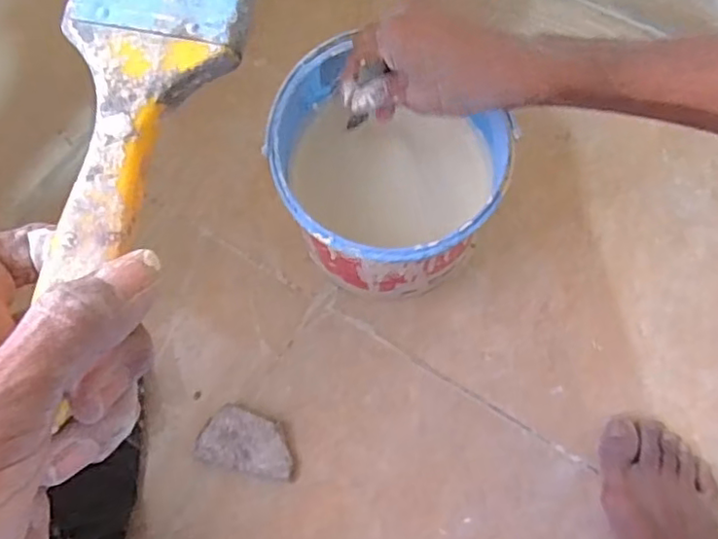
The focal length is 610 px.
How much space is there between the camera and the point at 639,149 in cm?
63.5

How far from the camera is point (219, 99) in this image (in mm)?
676

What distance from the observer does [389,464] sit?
579mm

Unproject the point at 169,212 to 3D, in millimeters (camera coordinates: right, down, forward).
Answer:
(-196, -61, 637)

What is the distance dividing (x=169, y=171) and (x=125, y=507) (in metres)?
0.32

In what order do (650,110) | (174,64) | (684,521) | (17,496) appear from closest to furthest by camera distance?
(17,496) < (174,64) < (650,110) < (684,521)

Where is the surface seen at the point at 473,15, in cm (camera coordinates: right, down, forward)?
(13.7, -30.5, 70.2)

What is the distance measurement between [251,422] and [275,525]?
9.4cm

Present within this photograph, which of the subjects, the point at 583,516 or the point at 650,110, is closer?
the point at 650,110

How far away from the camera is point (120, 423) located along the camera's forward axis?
196 millimetres

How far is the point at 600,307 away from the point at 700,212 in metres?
0.15

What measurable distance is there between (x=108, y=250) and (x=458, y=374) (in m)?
0.45

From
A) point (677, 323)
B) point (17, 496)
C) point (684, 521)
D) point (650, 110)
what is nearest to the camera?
point (17, 496)

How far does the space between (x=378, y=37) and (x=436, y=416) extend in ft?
1.17

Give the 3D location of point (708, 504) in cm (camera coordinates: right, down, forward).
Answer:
(29.8, 19.7, 54.2)

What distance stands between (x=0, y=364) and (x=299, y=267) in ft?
1.54

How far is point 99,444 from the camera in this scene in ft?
0.64

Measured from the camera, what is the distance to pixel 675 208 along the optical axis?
0.62m

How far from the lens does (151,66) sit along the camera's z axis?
19.5 centimetres

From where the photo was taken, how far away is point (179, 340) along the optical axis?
1.991 feet

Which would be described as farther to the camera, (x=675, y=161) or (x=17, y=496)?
(x=675, y=161)

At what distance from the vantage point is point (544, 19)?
68.1 centimetres

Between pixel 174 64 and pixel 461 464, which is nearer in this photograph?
pixel 174 64
